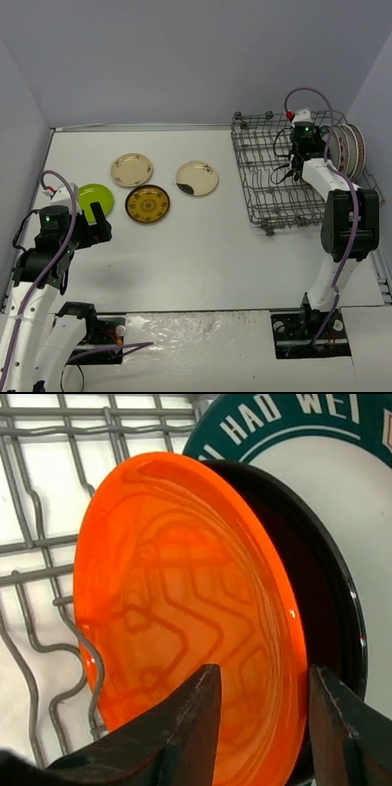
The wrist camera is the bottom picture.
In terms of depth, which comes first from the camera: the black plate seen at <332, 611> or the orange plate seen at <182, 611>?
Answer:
The black plate
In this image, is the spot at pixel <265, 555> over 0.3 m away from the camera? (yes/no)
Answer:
No
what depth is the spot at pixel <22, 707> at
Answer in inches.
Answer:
About 9.5 in
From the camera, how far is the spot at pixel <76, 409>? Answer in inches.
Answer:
About 10.8 in
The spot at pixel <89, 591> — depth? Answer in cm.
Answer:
About 24.2 cm
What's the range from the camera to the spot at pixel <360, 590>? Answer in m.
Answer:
About 0.170 m
